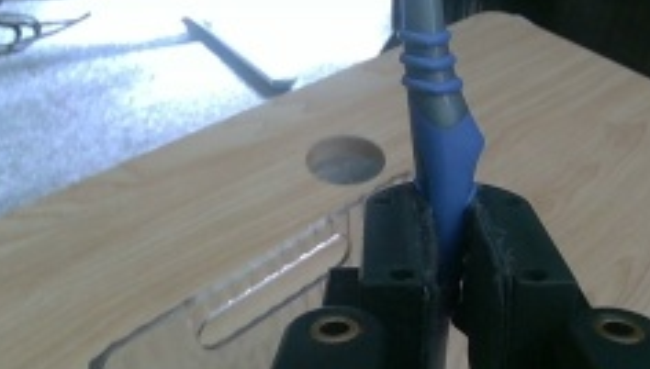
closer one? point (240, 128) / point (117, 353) point (117, 353)
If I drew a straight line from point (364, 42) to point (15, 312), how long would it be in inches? 55.8 inches
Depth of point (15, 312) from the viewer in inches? 11.5 inches
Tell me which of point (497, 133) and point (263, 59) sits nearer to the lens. point (497, 133)
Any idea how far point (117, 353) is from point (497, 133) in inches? 12.2 inches
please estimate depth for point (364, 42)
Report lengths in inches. 63.6 inches
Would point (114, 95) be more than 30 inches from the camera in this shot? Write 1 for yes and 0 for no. 1
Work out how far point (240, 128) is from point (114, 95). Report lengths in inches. 44.7 inches
